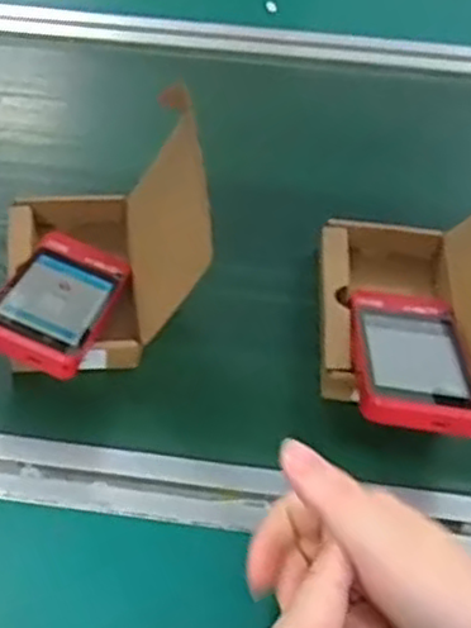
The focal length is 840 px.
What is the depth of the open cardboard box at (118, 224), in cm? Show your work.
Edge pixels: (6, 273), (198, 130)
Physical size: about 15.0 cm
Size in the image = sqrt((198 - 6)^2 + (273 - 130)^2) = 239 px
Depth = focal length * physical size / size in the image = 840 * 15.0 / 239 = 52.7 cm
